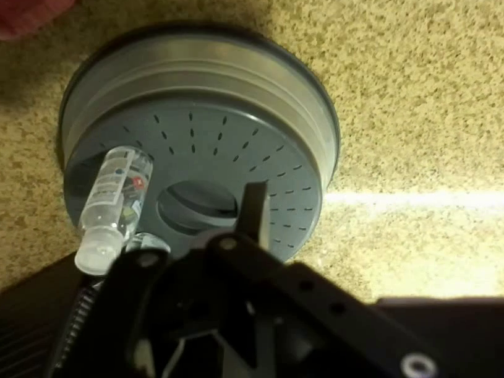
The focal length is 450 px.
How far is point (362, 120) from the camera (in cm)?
44.4
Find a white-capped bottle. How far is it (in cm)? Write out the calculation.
Position in the image: (115, 198)
Edge pixels: (85, 204), (139, 217)
Apparent span = √((139 - 85)² + (217 - 204)²) = 56 px
Physical span ≈ 3.4 cm
Depth = focal length × physical span / apparent span = 450 × 3.4 / 56 = 27.3 cm
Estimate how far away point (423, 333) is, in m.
0.087
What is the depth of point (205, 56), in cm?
35.4
